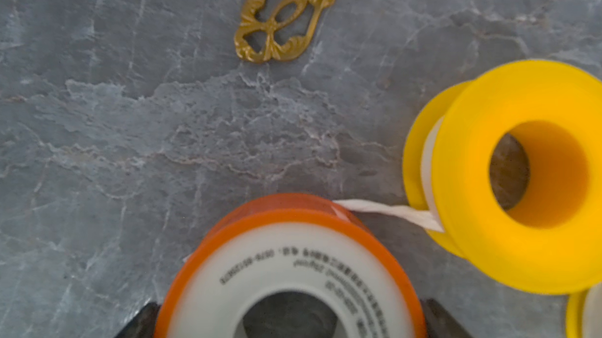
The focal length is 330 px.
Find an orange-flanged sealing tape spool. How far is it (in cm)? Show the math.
Position in the image: (289, 243)
Opposite edges: (161, 306), (420, 306)
Size in pixels = 420 − 161 = 259 px
Real size ≈ 6.2 cm
Depth = focal length × real size / size in pixels = 330 × 6.2 / 259 = 7.9 cm
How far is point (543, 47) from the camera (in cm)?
11.4
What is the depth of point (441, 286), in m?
0.110
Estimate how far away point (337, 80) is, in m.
0.114
